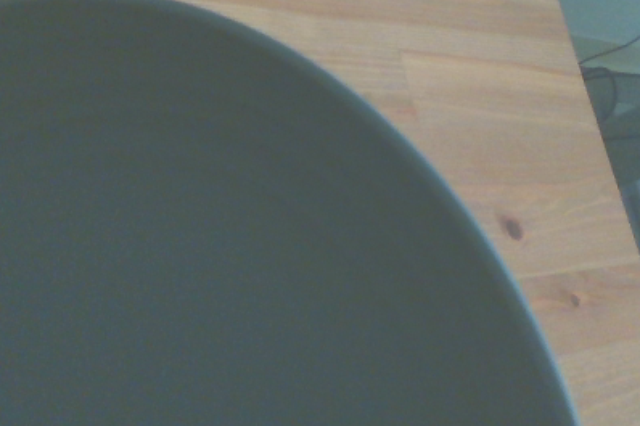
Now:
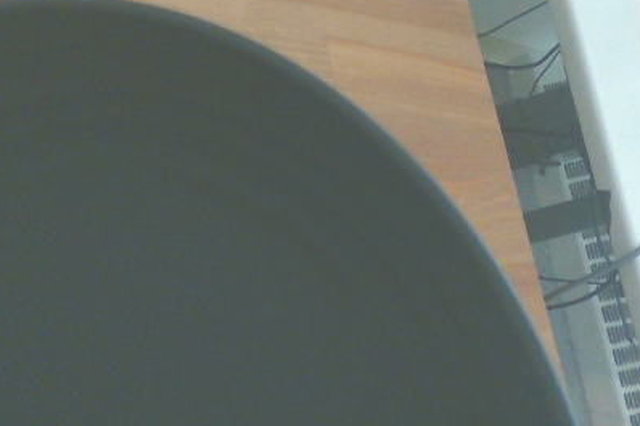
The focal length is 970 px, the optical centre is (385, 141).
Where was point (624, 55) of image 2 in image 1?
out of view
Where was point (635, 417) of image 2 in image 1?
out of view
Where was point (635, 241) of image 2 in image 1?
out of view
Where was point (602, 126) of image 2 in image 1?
out of view
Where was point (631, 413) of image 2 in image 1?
out of view
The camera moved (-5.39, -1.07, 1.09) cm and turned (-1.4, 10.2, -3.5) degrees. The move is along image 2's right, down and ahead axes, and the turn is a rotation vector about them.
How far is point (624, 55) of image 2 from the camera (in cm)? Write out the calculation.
Same point in image 1: out of view, so can't triangulate
Depth by eye ≈ 91.5 cm
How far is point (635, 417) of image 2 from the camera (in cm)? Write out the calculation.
Same point in image 1: out of view, so can't triangulate
Depth by eye ≈ 237.5 cm
